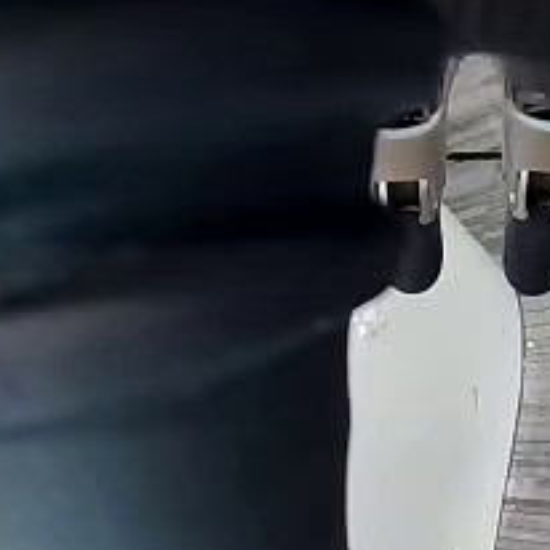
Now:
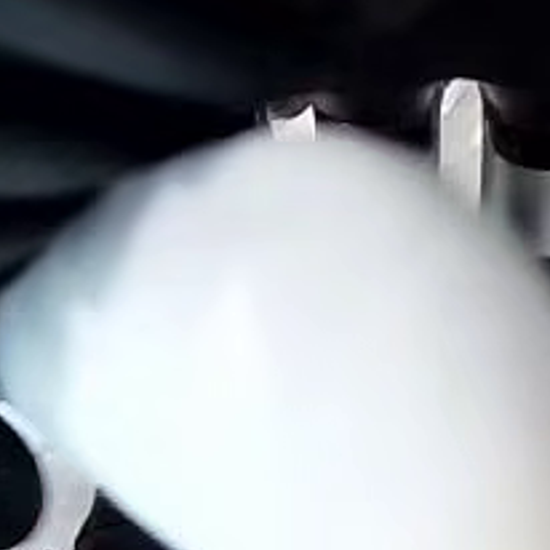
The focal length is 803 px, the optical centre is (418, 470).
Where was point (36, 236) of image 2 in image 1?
on the gripper
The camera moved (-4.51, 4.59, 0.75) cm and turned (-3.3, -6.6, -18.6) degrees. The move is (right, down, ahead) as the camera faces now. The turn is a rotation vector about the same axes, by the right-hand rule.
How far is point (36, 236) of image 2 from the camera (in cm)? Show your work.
Same point in image 1: it moves with the camera, so can't triangulate
Depth by eye: about 5.9 cm
